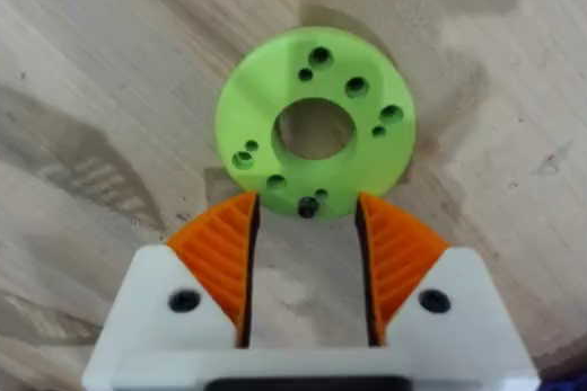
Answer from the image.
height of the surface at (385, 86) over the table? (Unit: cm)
It's 3.6 cm up.

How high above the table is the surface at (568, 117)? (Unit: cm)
It's 0.0 cm up.

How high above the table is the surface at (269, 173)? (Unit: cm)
It's 4.2 cm up.

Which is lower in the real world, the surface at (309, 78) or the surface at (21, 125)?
It's the surface at (21, 125).

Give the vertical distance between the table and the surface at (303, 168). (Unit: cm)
Its height is 3.4 cm.

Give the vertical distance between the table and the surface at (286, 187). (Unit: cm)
It's 4.0 cm up.

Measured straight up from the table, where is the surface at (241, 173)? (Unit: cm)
Its height is 4.2 cm.

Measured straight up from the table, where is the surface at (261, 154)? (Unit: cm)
Its height is 4.2 cm.

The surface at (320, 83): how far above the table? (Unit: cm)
Its height is 4.0 cm.

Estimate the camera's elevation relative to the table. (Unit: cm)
It's 19.1 cm up.

